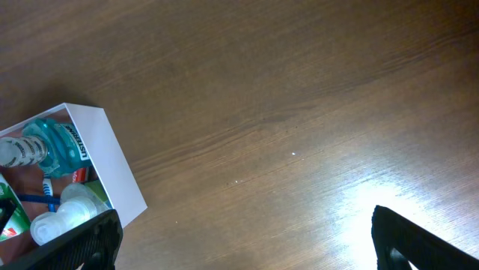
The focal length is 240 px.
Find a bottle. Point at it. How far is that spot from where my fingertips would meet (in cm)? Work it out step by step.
Where the fingertips would meet: pixel (236, 223), depth ≈ 9.5 cm
Bottle: pixel (49, 146), depth ≈ 28.5 cm
Forward = object depth - fingertip depth = 28.5 - 9.5 = 19.0 cm
Right of the fingertips ≈ -22.3 cm
Down from the fingertips ≈ -2.0 cm
Distance = √(forward² + right² + down²) = √(19.0² + (-22.3)² + (-2.0)²) = 29.4 cm
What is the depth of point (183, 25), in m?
0.416
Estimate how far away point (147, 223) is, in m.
0.426
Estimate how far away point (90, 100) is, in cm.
42.3
